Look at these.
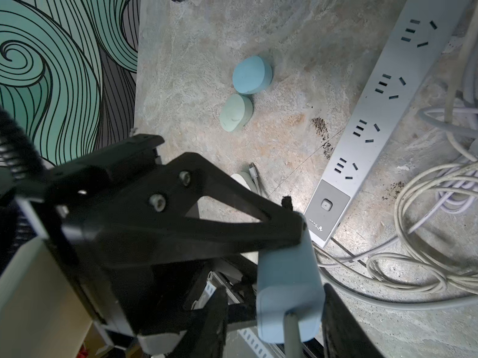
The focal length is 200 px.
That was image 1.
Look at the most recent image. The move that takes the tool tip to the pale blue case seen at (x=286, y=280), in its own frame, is 0.3 inches to the right, 0.7 inches up and 0.2 inches back.
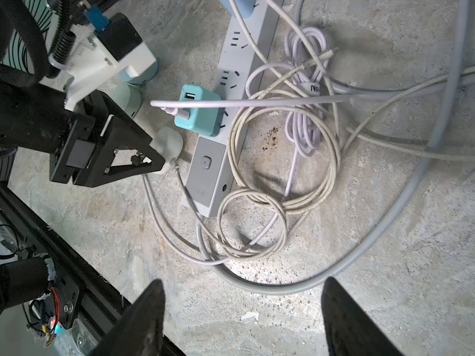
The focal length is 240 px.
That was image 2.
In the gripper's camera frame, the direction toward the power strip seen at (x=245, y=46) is up.
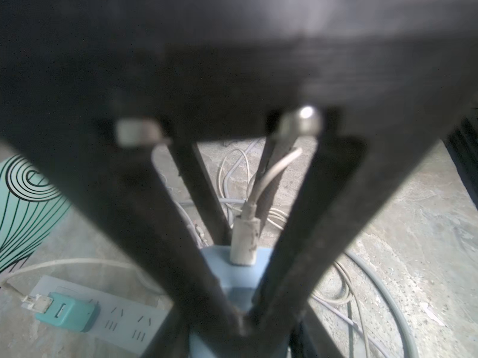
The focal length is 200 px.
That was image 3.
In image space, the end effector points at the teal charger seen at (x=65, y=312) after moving down.
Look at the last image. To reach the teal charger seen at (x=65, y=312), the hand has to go left.
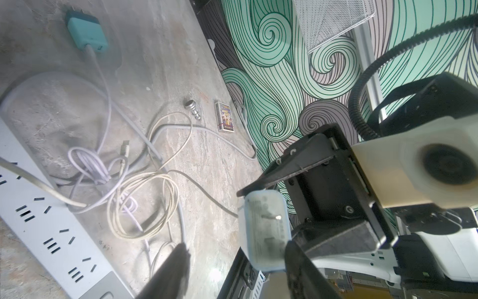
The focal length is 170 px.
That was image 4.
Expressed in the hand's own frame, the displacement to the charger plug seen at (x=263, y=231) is 0.7 inches to the right, 0.1 inches up and 0.3 inches forward.
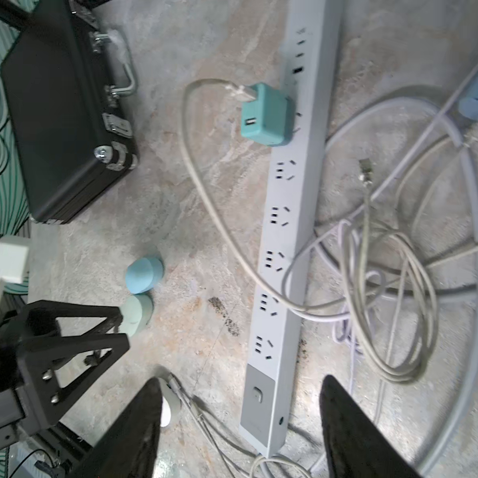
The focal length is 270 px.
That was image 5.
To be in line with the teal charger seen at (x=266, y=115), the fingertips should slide 1.0 inches to the right.
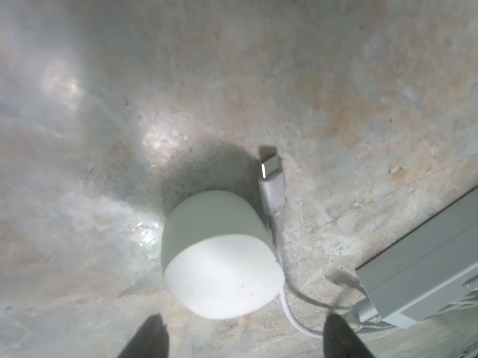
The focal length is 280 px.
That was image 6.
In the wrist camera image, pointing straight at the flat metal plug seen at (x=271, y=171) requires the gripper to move up.
